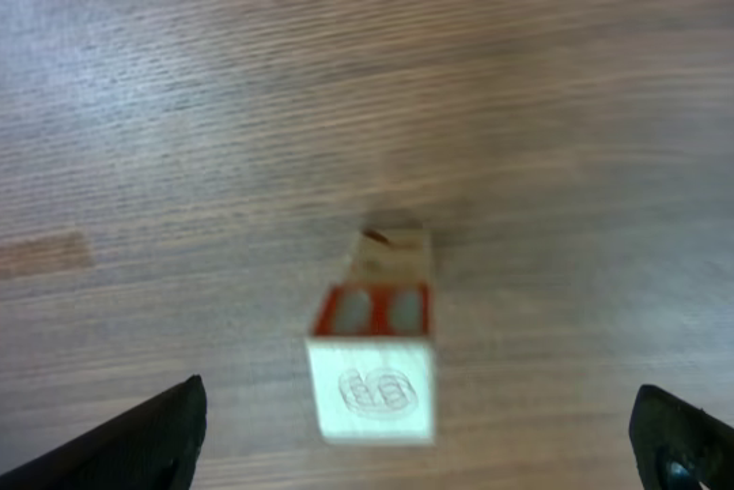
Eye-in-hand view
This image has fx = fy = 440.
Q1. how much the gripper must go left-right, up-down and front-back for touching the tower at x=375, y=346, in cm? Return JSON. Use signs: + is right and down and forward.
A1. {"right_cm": -1.0, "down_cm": -0.7, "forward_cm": 1.2}

